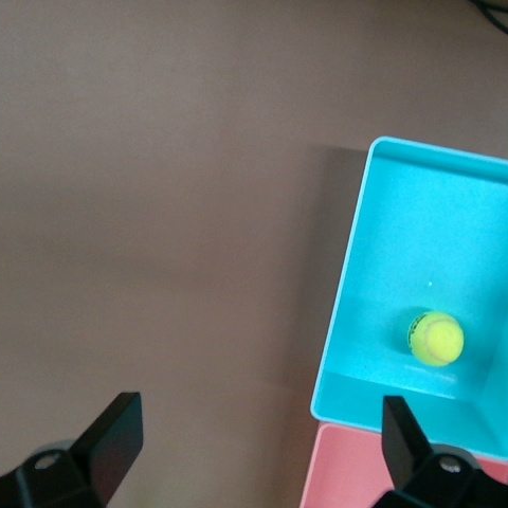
### Does the ball measure less than 0.04 m from side to side? (yes/no)
no

### From the pink bin at pixel (375, 476), how far is the ball at pixel (437, 339), in m? Round it.
It comes to 0.25 m.

### How far away does the blue bin at pixel (459, 234) sit from the point where this was shot, in m? Round it.
0.51 m from the camera.

